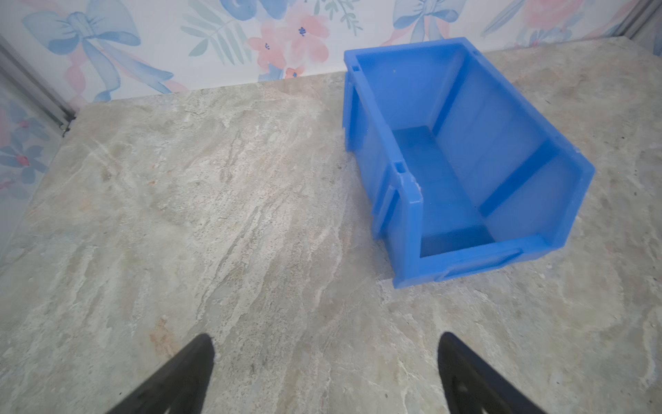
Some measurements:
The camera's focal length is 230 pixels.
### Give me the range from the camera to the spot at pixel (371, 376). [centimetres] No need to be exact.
about 21cm

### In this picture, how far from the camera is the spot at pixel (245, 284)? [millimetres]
about 252mm

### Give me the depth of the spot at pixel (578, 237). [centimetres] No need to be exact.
about 27cm

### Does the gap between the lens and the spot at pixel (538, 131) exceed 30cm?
nope

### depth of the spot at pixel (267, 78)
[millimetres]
about 452mm

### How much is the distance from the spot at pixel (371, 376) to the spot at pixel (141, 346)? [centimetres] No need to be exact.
about 22cm

